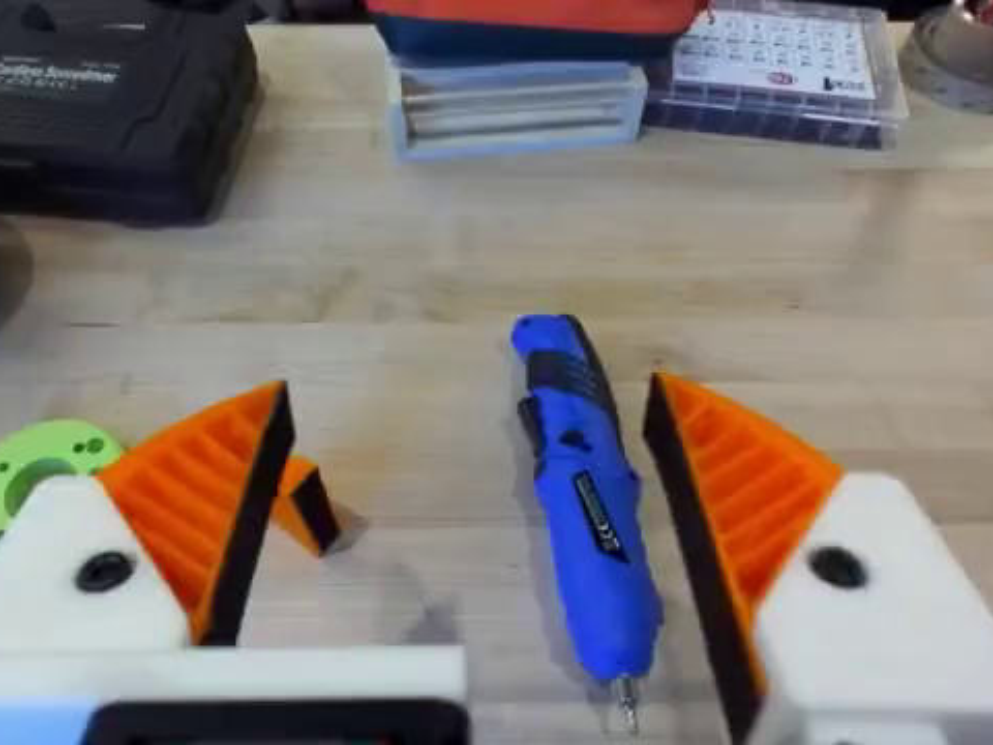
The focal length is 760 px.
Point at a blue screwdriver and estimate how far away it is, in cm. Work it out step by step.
Location: (586, 479)
Opposite edges: (548, 315), (636, 702)
Apparent size = √((636 - 548)² + (702 - 315)²) = 397 px
Actual size ≈ 21.2 cm
Depth = focal length × actual size / apparent size = 760 × 21.2 / 397 = 40.6 cm
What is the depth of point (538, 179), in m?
0.556
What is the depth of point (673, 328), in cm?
48.7
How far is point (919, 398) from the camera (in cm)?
46.1
